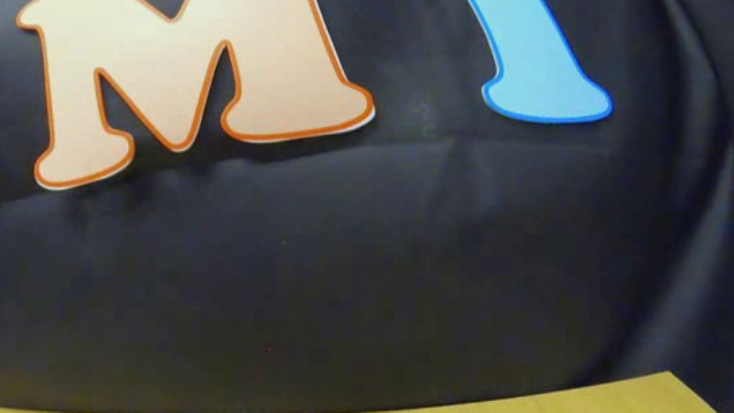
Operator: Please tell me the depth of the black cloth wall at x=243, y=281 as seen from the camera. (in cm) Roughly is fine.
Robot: approximately 42 centimeters
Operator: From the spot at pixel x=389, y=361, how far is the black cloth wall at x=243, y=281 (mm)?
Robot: approximately 184 millimeters
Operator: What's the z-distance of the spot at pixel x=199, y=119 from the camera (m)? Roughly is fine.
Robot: approximately 0.41 meters
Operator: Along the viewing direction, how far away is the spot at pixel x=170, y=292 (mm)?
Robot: approximately 412 millimeters
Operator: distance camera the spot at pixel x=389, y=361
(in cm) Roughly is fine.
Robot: approximately 44 centimeters
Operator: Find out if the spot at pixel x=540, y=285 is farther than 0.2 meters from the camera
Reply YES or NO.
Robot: YES
